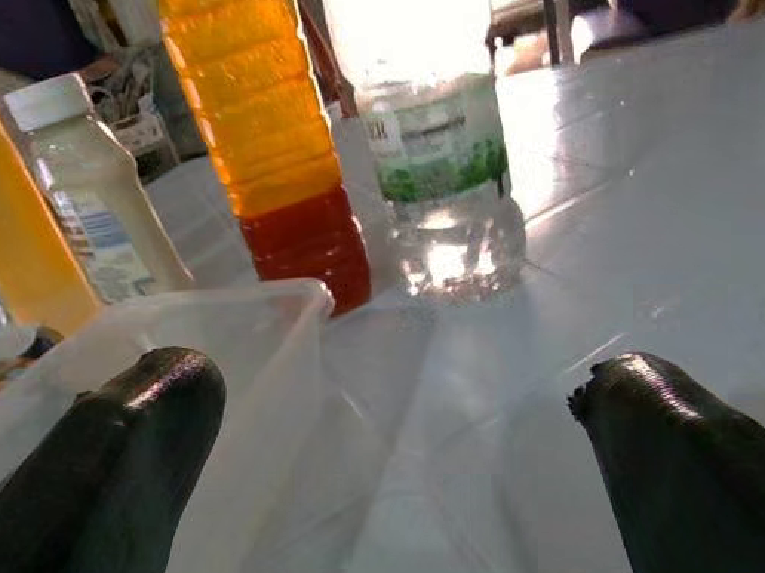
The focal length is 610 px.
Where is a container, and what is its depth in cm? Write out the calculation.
Position in the image: (86, 173)
Opposite edges: (55, 211), (137, 172)
Span in the image = √((137 − 55)² + (211 − 172)²) = 91 px
Physical span ≈ 4.9 cm
Depth = focal length × physical span ÷ span in the image = 610 × 4.9 ÷ 91 = 32.8 cm
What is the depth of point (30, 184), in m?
0.358
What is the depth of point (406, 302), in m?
0.306
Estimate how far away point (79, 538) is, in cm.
6.0
